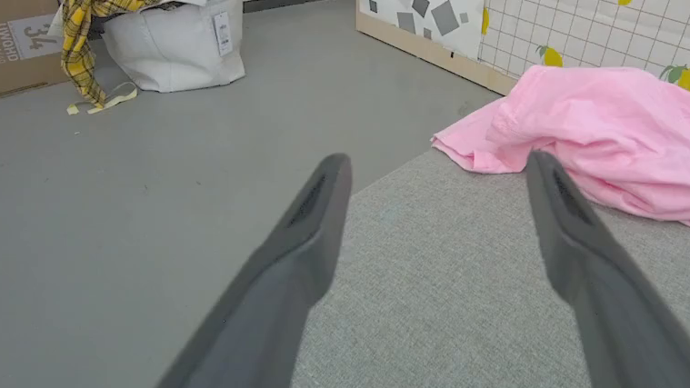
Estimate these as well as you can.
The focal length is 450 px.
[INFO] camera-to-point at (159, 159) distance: 1.081 m
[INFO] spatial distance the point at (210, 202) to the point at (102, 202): 0.215 m
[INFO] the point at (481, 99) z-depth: 1.225 m
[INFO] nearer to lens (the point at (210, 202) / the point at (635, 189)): the point at (635, 189)
